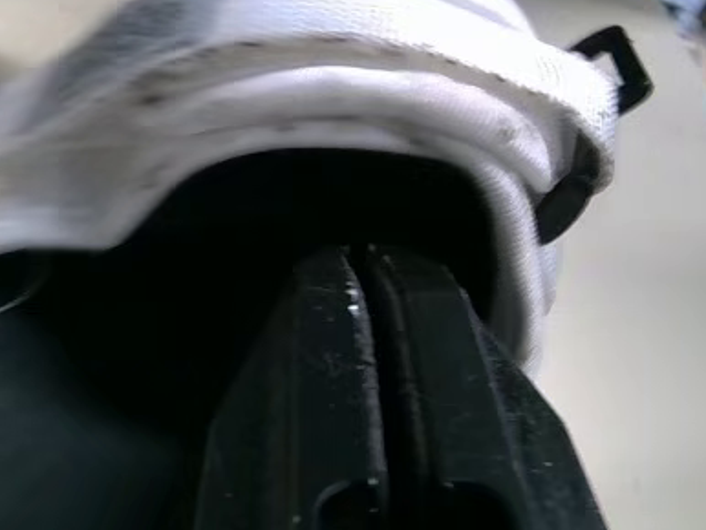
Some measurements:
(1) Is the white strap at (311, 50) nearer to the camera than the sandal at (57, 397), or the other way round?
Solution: the white strap
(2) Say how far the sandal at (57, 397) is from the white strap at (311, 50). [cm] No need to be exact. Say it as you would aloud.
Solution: six centimetres
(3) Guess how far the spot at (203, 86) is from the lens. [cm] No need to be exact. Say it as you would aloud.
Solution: eight centimetres
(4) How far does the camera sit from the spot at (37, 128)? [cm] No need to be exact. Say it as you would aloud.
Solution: nine centimetres
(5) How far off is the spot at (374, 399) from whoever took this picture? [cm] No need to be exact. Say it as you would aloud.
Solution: six centimetres
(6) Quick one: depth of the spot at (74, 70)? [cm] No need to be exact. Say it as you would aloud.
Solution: nine centimetres
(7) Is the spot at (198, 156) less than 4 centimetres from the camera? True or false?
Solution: false
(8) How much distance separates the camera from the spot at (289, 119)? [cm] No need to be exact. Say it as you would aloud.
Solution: eight centimetres
